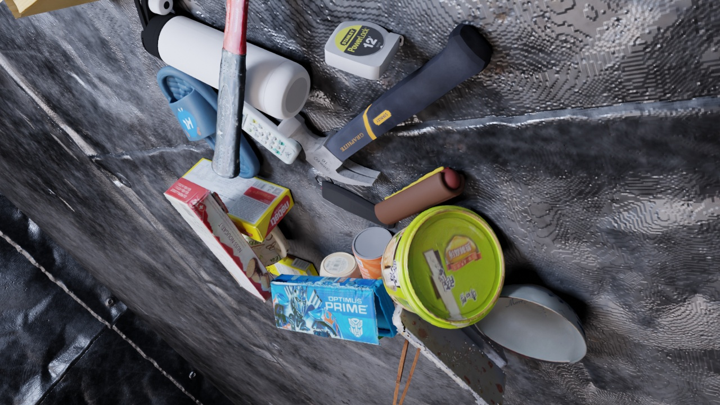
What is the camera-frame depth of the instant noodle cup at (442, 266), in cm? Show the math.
Edges: (382, 266), (505, 266)
Physical size parallel to the image plane ≈ 15.5 cm
Size in pixels = 505 - 382 = 123 px
Focal length ≈ 520 px
Depth = focal length · physical size / size in pixels = 520 · 15.5 / 123 = 65.5 cm
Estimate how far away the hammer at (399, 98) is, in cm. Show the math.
Edges: (466, 24), (322, 175)
Physical size parallel to the image plane ≈ 23.5 cm
Size in pixels = √((466 - 322)² + (175 - 24)²) = 209 px
Depth = focal length · physical size / size in pixels = 520 · 23.5 / 209 = 58.5 cm
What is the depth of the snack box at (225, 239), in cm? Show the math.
Edges: (174, 182), (271, 297)
Physical size parallel to the image plane ≈ 24.6 cm
Size in pixels = √((271 - 174)² + (297 - 182)²) = 150 px
Depth = focal length · physical size / size in pixels = 520 · 24.6 / 150 = 85.3 cm
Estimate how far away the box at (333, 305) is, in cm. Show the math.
Edges: (272, 303), (394, 310)
Physical size parallel to the image plane ≈ 19.6 cm
Size in pixels = √((394 - 272)² + (310 - 303)²) = 122 px
Depth = focal length · physical size / size in pixels = 520 · 19.6 / 122 = 83.5 cm
